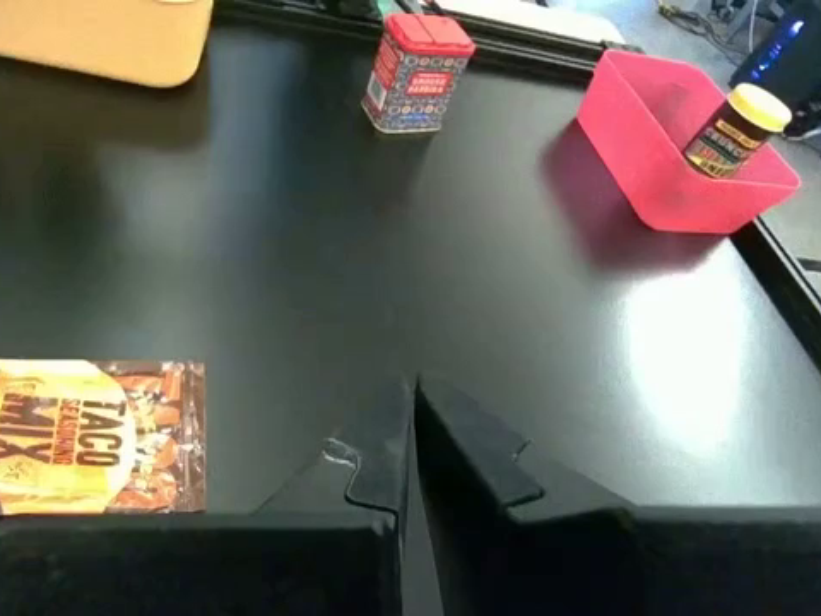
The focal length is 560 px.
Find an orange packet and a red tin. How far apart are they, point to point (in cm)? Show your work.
Orange packet: pixel (48, 435), depth ~ 24.8 cm
Red tin: pixel (419, 72), depth ~ 43.5 cm
Offset in the image plane ~ 30.2 cm
Depth offset = 43.5 - 24.8 = 18.7 cm
Distance = sqrt(offset in the image plane**2 + depth offset**2) = sqrt(30.2**2 + 18.7**2) = 35.5 cm
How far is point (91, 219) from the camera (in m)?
0.340
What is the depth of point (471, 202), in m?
0.448
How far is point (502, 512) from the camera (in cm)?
6.0
